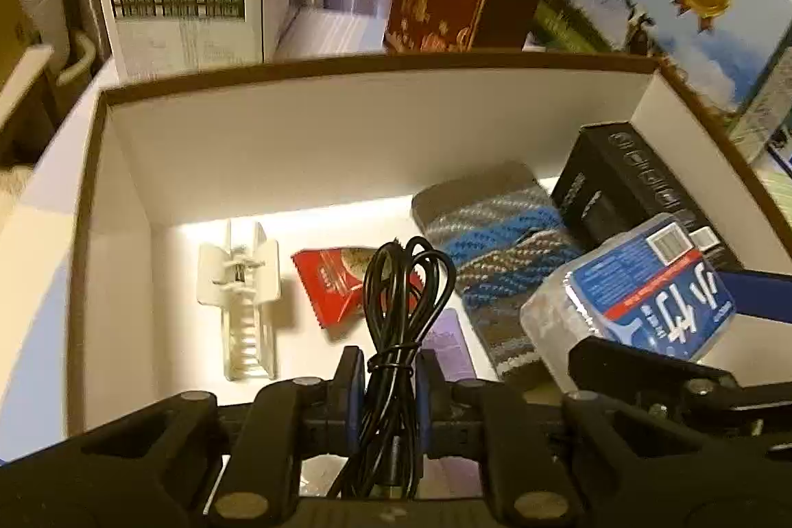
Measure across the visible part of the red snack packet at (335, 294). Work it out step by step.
Actual size: about 4.5 cm
Opposite edges: (333, 247), (338, 329)
Size in the image = sqrt((338 - 333)^2 + (329 - 247)^2) = 82 px
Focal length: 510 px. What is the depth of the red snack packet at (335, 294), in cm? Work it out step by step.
Depth = focal length * actual size / size in the image = 510 * 4.5 / 82 = 28.0 cm
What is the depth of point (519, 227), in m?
0.30
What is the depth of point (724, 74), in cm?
29.6
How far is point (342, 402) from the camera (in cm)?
10.1
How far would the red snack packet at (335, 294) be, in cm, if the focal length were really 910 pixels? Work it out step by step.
Depth = focal length * actual size / size in the image = 910 * 4.5 / 82 = 49.9 cm
